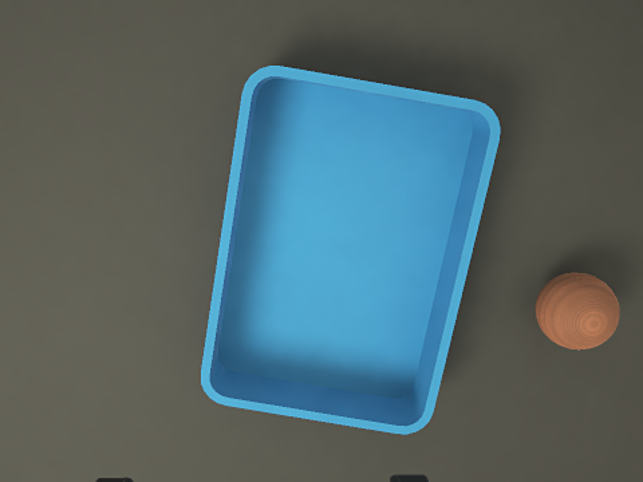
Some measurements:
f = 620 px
In this picture, how far from the camera is the surface at (316, 441)? Round it. About 39cm.
Work out how far the tray @ (344, 248) is from the surface at (430, 443). Round it. About 14cm.
From where this photo was taken, how far away is the ball @ (578, 311)? Round it. About 33cm.
Of the surface at (340, 85) and the tray @ (344, 248), is the latter farther from the camera? (Y/N) Y.
What distance is the surface at (610, 70) from the camera at? Round it. About 35cm.
Which of the surface at (434, 59) and the surface at (430, 443) is the camera farther from? The surface at (430, 443).
